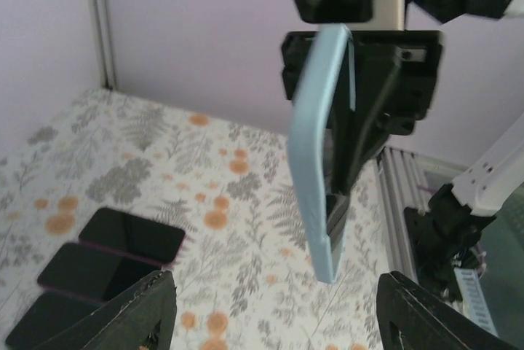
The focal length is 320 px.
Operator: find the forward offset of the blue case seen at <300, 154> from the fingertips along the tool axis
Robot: Ignoring sideways offset, the blue case seen at <300, 154> is ahead of the fingertips along the gripper's axis by 3.0 centimetres.
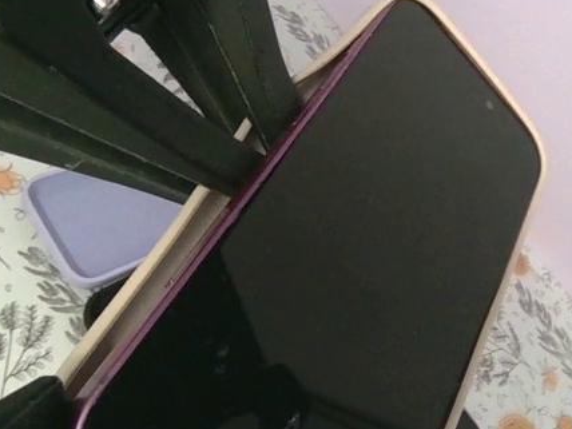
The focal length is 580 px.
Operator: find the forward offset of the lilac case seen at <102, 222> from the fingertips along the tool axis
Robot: Ignoring sideways offset, the lilac case seen at <102, 222> is ahead of the fingertips along the gripper's axis by 24.1 centimetres.
